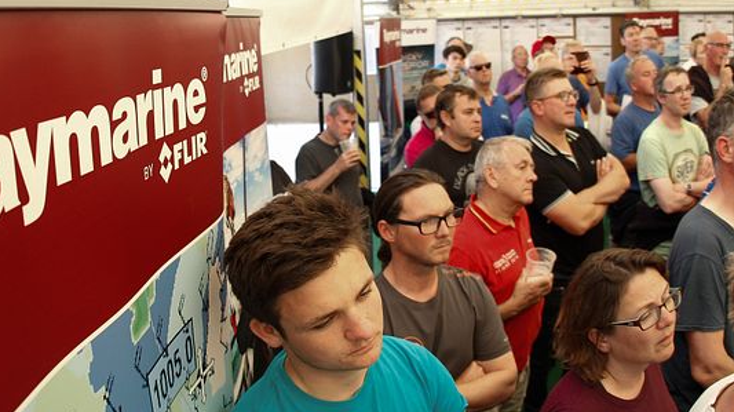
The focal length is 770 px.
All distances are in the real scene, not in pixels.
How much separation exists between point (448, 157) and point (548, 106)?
28.7 inches

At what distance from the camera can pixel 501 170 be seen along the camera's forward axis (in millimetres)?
3011

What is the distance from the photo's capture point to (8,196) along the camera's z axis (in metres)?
0.73

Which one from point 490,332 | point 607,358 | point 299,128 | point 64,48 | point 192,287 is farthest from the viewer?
point 299,128

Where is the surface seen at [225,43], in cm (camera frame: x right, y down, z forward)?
(-30, -34, 160)

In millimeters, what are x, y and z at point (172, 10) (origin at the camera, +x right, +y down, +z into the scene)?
(-306, -308, 1195)

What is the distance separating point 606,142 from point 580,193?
3.90m

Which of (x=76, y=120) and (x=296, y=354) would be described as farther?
(x=296, y=354)

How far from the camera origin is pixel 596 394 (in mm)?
1966

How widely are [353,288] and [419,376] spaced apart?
0.34 metres

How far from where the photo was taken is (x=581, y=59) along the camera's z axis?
7.52m

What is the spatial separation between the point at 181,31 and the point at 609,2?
1279 cm

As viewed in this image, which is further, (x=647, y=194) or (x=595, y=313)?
(x=647, y=194)

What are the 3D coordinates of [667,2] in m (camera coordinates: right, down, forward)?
(5.03, -3.42, 12.92)

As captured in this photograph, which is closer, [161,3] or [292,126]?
[161,3]

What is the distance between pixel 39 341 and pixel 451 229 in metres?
1.69

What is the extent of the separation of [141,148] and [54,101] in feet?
0.83

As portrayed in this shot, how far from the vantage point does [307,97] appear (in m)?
11.8

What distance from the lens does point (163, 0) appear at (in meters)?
1.14

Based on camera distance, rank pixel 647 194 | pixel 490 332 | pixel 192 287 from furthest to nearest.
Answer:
pixel 647 194 > pixel 490 332 > pixel 192 287

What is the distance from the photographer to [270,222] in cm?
143

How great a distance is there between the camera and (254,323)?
4.88ft

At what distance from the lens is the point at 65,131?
831mm
